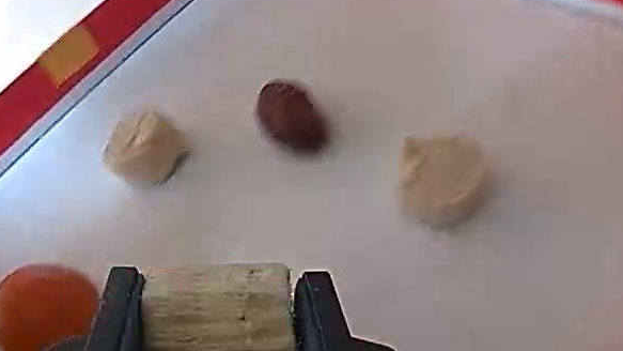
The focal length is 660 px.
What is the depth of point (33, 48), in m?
1.967
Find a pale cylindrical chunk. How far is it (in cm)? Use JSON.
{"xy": [218, 327], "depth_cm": 10.7}
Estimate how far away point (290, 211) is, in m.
0.190
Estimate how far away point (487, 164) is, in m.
0.175
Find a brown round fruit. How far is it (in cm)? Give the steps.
Location: (290, 120)
Opposite edges: (266, 83), (312, 152)
Size in pixels = √((312 - 266)² + (152 - 83)²) = 83 px
Actual size ≈ 2.6 cm
Distance = focal length · actual size / size in pixels = 660 · 2.6 / 83 = 20.7 cm
